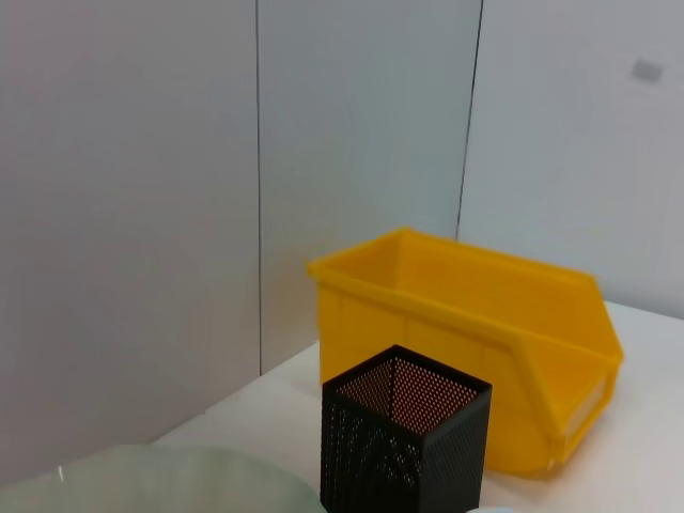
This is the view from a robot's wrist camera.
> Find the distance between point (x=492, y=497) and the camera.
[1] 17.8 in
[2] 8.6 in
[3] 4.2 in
1
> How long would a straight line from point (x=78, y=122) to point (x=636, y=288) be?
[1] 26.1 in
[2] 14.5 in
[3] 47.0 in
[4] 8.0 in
1
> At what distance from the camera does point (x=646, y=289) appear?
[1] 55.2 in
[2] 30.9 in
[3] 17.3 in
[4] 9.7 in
2
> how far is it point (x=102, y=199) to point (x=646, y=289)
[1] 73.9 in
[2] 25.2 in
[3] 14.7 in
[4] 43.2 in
2
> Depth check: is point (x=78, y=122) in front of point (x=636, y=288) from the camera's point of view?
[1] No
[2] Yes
2
